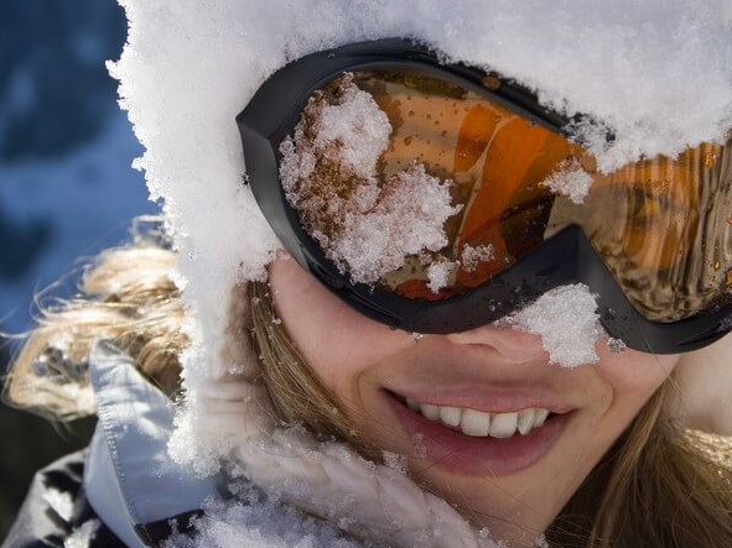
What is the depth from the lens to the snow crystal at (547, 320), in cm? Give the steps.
Opposite edges: (499, 323), (599, 323)
True size across the line of sight: about 2.8 cm
Size in pixels = 599 - 499 = 100 px
Focal length: about 940 px
Depth = focal length * true size / size in pixels = 940 * 2.8 / 100 = 26.3 cm
